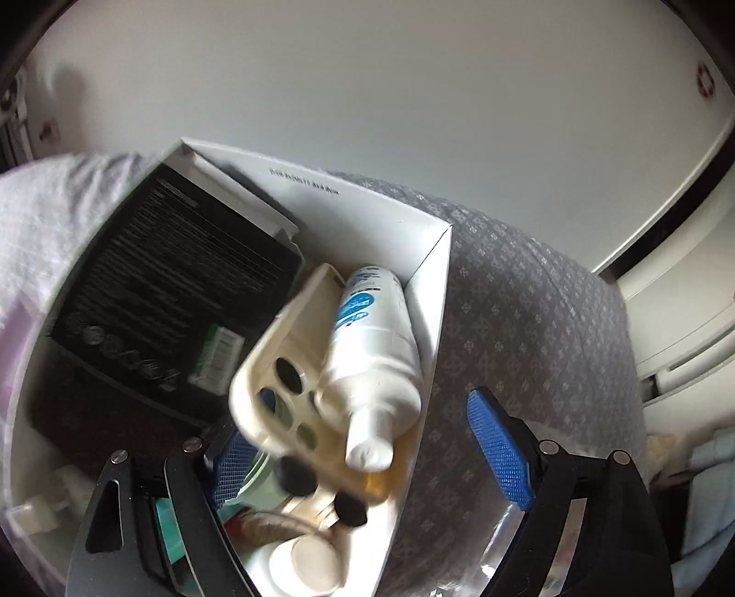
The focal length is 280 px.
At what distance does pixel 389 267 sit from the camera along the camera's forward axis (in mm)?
217

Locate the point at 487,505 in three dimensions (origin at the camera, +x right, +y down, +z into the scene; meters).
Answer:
(0.105, 0.174, 0.194)

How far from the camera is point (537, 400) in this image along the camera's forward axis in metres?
0.260

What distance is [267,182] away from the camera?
17.7 cm

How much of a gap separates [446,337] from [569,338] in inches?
8.26

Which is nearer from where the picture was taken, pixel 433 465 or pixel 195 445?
pixel 195 445

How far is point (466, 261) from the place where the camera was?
0.319 m

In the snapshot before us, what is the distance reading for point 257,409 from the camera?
89mm

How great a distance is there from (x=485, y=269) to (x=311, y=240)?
0.214 m

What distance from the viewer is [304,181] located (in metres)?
0.173

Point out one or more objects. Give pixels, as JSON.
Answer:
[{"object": "cream phone case", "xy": [285, 358]}, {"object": "white bottle", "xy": [372, 348]}, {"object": "black carton", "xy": [169, 285]}, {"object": "clear plastic bag", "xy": [494, 548]}, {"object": "white box", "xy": [432, 285]}]

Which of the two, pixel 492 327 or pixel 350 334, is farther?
pixel 492 327

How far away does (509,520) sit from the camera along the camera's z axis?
187 mm

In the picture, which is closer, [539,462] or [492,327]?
[539,462]

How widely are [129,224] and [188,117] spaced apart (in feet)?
1.236

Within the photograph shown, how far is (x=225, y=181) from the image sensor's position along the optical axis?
0.534ft

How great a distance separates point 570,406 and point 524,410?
0.285 feet

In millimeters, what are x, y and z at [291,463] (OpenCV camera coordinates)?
(-27, 54, 88)
